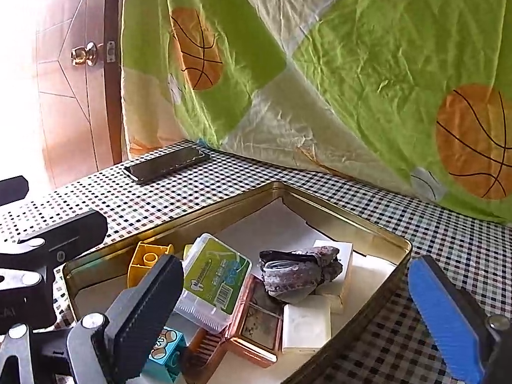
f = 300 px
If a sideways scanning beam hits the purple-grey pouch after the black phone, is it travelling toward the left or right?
Right.
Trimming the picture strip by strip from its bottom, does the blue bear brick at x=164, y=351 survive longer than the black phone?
No.
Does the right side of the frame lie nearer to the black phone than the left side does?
No.
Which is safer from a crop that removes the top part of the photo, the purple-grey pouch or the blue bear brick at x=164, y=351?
The blue bear brick.
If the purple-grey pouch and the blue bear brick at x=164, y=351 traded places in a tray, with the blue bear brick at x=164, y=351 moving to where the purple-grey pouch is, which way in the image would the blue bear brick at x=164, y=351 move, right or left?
Right.
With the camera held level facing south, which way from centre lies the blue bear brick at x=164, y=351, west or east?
East.
